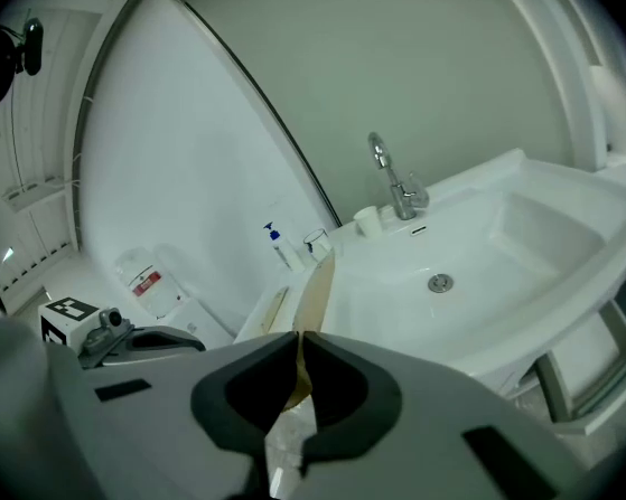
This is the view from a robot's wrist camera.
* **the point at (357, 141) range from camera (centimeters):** 58.1
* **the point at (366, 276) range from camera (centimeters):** 50.8
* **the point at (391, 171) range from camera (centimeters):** 41.7
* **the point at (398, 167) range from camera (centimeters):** 59.5
